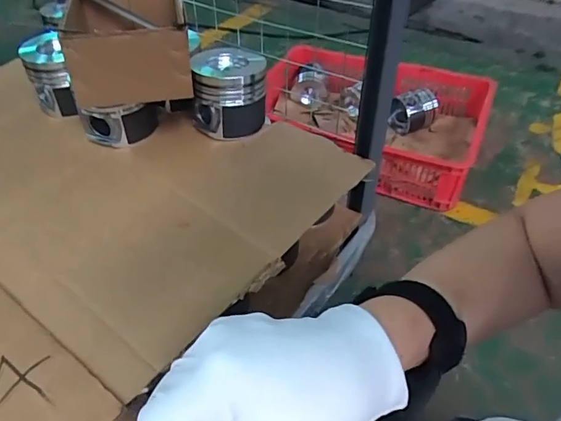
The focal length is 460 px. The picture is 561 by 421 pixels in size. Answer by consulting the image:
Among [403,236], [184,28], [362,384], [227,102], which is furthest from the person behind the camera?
[403,236]

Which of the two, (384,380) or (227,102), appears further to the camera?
(227,102)

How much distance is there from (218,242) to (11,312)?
0.761ft

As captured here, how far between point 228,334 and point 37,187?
0.504 meters

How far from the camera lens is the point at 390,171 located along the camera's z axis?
1.182 meters

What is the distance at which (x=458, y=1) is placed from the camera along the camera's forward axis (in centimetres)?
193.7

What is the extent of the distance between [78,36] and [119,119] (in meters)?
0.143

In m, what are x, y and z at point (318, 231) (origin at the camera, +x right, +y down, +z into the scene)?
(0.056, 0.032, 0.686)

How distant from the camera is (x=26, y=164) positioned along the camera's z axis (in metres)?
0.649

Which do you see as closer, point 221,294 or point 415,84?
point 221,294

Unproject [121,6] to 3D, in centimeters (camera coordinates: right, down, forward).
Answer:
(-22.2, -28.6, 62.4)

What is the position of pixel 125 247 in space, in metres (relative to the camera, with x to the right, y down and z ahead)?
(-0.181, 0.043, 0.521)

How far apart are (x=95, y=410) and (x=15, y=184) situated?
38.5 cm

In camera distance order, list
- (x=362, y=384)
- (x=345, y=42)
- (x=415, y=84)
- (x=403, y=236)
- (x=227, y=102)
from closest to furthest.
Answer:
(x=362, y=384) → (x=227, y=102) → (x=403, y=236) → (x=415, y=84) → (x=345, y=42)

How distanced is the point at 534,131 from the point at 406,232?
545 mm

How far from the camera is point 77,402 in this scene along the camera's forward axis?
1.275ft

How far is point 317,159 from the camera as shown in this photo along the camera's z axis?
648 millimetres

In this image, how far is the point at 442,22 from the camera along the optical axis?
1925 millimetres

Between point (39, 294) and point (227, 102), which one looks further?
point (227, 102)

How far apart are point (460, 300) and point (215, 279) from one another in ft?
0.910

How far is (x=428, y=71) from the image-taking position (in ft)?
4.422

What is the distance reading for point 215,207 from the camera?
575 millimetres

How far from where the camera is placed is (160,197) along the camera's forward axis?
0.580 metres
